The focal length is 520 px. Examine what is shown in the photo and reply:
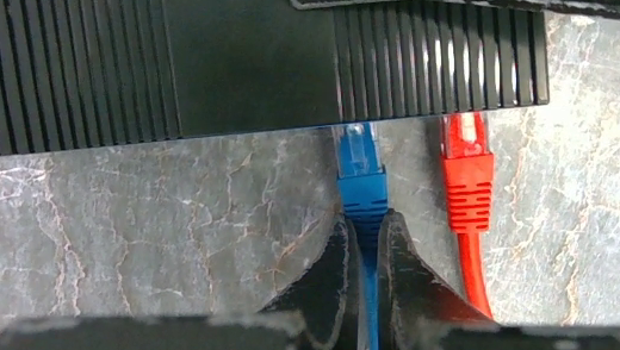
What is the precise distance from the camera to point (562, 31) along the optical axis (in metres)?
0.141

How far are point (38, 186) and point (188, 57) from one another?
0.223ft

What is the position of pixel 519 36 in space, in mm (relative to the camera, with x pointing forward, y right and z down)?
(115, 49, -33)

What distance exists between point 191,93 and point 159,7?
21 mm

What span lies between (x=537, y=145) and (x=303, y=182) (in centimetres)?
7.0

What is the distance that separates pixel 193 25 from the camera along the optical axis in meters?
0.122

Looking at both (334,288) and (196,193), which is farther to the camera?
(196,193)

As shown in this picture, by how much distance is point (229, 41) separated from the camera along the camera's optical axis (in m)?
0.122

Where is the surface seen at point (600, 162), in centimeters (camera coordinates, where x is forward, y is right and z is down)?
(14.5, 8.7, -0.4)

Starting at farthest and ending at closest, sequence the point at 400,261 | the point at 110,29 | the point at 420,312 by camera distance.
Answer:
the point at 110,29, the point at 400,261, the point at 420,312

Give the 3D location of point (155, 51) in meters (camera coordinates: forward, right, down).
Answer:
(0.124, -0.035, -0.029)

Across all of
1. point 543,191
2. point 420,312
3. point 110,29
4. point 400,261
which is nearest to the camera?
point 420,312

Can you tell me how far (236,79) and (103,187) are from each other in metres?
0.060

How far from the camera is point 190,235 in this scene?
15.8 cm

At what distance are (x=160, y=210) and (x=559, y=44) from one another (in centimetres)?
12.6

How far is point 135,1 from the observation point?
123 mm

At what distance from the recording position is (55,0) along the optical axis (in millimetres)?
125

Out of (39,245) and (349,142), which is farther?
(39,245)

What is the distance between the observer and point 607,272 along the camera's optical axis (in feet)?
0.488

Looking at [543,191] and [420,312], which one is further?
[543,191]

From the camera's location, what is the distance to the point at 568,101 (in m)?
0.143

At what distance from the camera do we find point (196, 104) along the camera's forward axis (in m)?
0.126

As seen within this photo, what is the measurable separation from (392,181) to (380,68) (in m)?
0.042
